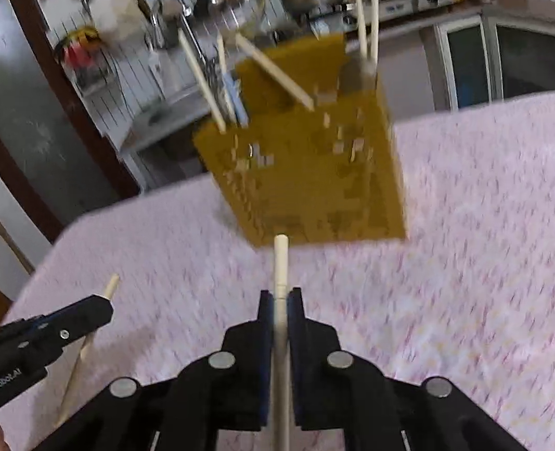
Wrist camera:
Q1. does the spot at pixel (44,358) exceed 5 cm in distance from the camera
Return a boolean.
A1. true

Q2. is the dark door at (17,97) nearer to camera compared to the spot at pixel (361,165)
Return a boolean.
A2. false

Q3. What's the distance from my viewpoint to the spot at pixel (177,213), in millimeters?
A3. About 428 mm.

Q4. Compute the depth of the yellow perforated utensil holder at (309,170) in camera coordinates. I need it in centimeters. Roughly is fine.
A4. Depth: 24 cm.

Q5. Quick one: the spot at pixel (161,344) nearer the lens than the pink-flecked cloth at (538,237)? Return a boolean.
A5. false

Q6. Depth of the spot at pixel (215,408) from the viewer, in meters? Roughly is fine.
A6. The camera is 0.07 m from the spot at pixel (215,408).

